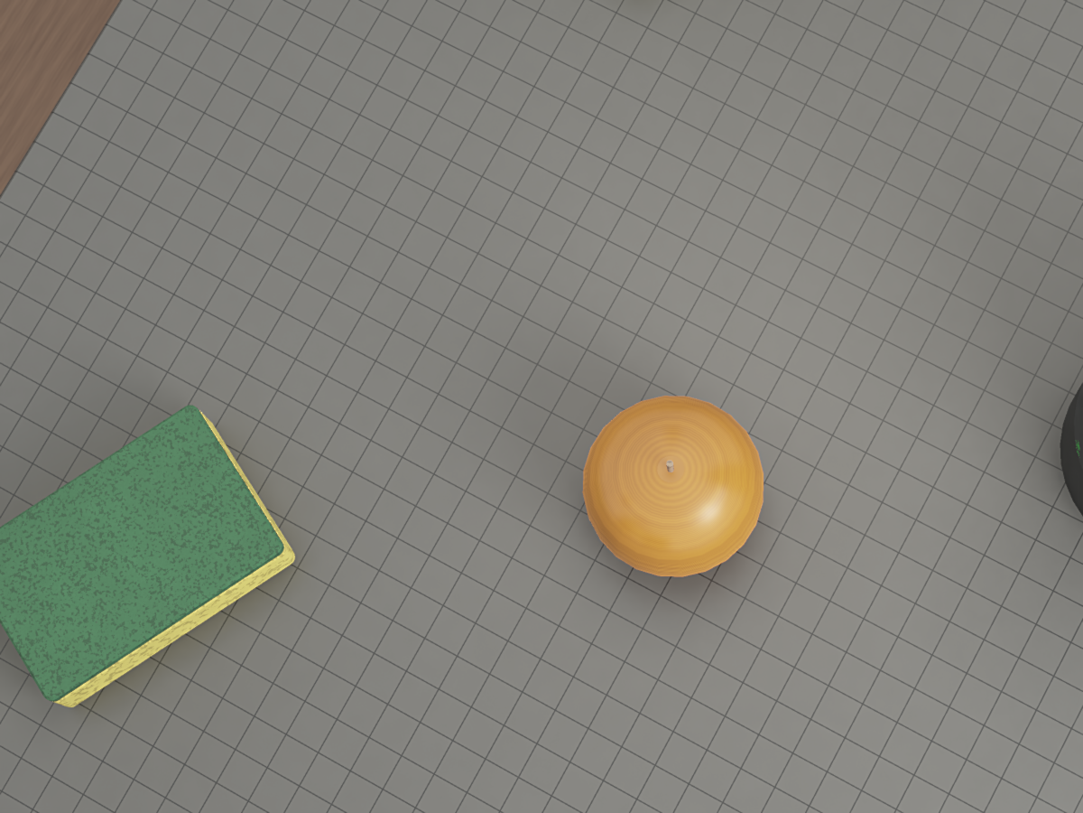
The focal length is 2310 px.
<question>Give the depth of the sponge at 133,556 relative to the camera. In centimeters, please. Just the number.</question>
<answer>88.5</answer>
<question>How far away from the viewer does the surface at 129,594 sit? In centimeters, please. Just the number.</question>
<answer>88.2</answer>
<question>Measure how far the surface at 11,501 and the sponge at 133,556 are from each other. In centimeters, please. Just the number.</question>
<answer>7.1</answer>
